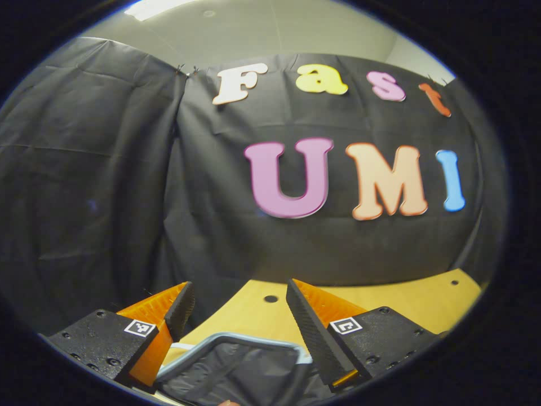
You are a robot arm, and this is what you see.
camera-to-point at (x=320, y=171) distance ... 646 millimeters
the point at (x=186, y=176) depth (from camera) ... 777 millimeters
the point at (x=361, y=271) camera depth ... 646 millimeters
spatial distance the point at (x=186, y=176) to the point at (x=320, y=171) ... 597 millimeters
measured depth of the point at (x=83, y=213) ... 379 millimeters
